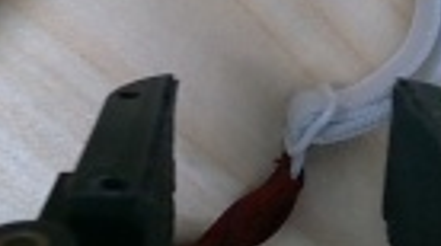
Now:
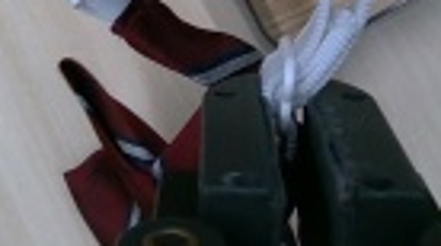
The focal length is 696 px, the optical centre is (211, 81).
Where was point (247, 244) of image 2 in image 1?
on the gripper
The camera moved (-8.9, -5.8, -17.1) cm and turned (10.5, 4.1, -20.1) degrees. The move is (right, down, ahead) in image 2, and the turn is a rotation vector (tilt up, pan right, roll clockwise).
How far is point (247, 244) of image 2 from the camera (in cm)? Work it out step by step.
Same point in image 1: it moves with the camera, so can't triangulate
Depth by eye ≈ 7.7 cm
